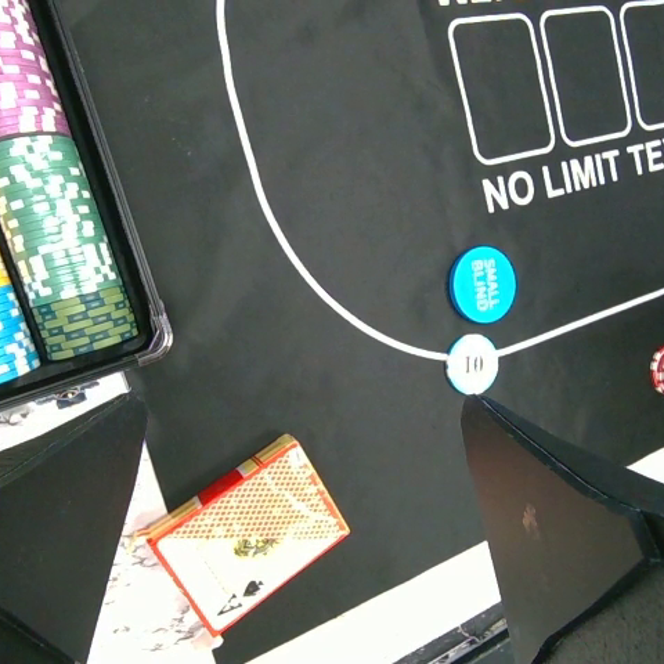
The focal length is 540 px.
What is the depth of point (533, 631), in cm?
10.1
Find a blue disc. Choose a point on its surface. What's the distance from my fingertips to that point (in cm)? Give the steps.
Where the fingertips would meet: at (302, 407), depth: about 14.9 cm
Blue disc: at (483, 277), depth: about 35.6 cm
Forward = object depth - fingertip depth = 35.6 - 14.9 = 20.7 cm
Right of the fingertips: about 11.0 cm
Down from the fingertips: about -5.9 cm
Total distance = sqrt(forward^2 + right^2 + down^2) = sqrt(20.7^2 + 11.0^2 + (-5.9)^2) = 24.2 cm
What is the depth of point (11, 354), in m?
0.224
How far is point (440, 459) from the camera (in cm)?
35.5
